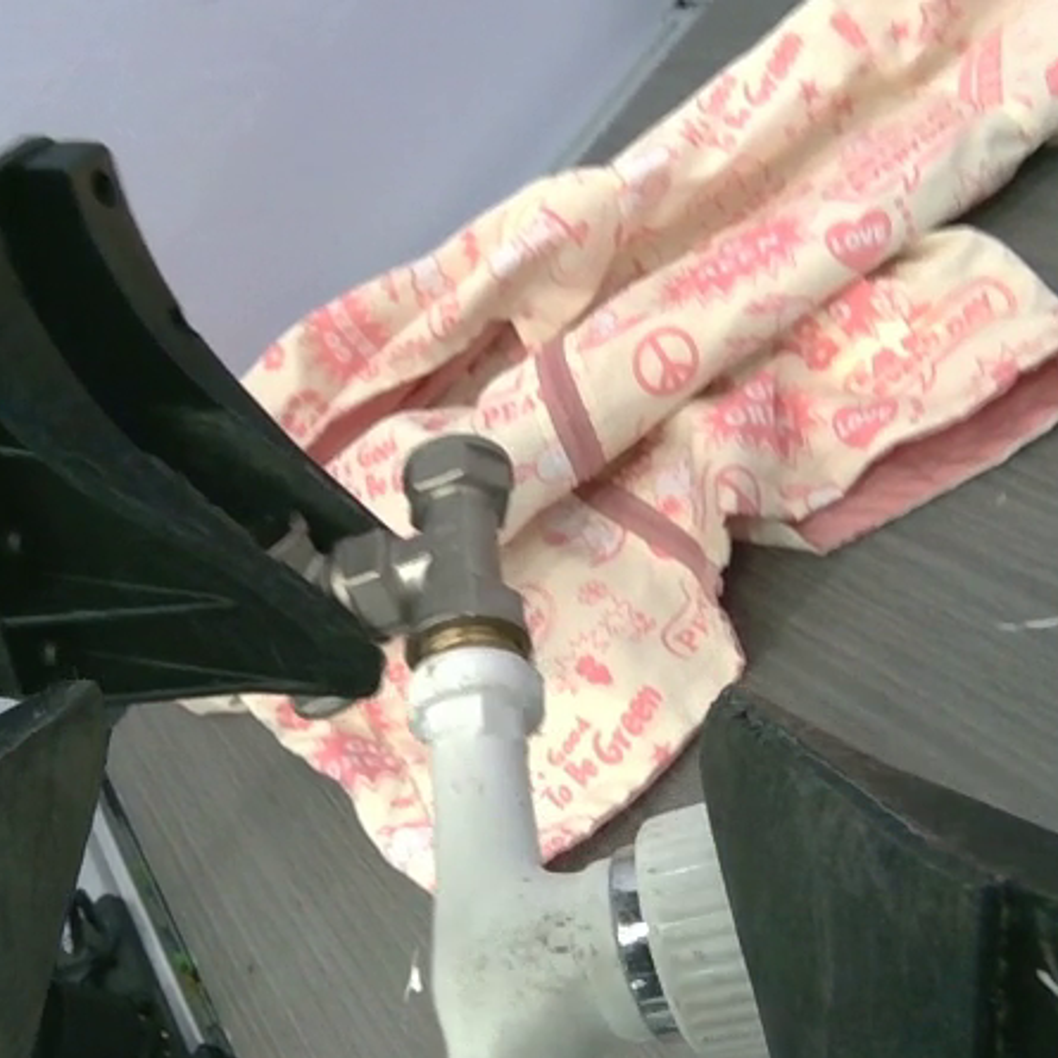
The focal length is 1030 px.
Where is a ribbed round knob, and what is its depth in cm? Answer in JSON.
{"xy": [683, 897], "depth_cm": 14.9}
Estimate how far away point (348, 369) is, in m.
0.588
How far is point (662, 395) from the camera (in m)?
0.464
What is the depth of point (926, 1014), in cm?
8.5
